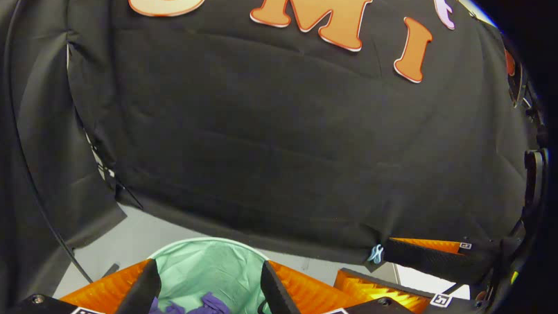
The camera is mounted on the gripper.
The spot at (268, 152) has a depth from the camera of 76.9 cm.
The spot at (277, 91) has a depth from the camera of 65.6 cm.
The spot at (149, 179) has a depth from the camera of 82.5 cm.
